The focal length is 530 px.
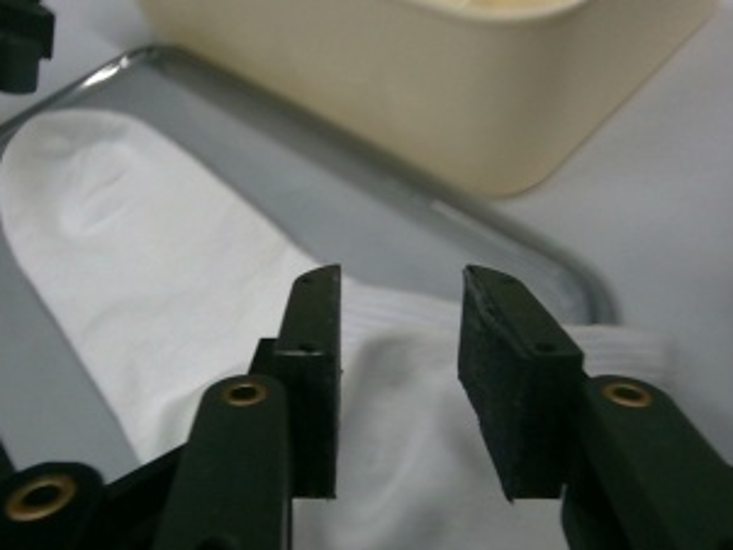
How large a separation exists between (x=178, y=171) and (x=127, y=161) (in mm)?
26

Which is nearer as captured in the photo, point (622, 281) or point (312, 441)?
point (312, 441)

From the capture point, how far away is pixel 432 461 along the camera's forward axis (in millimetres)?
140

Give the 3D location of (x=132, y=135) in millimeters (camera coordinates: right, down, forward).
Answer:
(-108, -65, 241)

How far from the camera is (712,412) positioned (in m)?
0.146

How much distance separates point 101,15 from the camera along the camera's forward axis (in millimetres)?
353

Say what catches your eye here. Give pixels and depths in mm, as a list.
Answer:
- sock (157, 285): 196 mm

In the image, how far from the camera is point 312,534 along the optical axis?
0.131 metres

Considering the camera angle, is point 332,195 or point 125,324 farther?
point 332,195

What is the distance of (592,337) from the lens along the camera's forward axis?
0.148m

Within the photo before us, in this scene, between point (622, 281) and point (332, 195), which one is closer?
point (622, 281)

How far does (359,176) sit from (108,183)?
0.360ft

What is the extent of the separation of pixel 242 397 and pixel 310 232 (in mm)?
139

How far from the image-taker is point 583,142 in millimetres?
216

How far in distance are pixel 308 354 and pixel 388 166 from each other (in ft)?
0.518

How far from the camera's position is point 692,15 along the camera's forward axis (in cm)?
23.0

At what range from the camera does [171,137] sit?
257 mm

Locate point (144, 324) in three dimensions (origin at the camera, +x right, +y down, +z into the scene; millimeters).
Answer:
(-80, 18, 188)
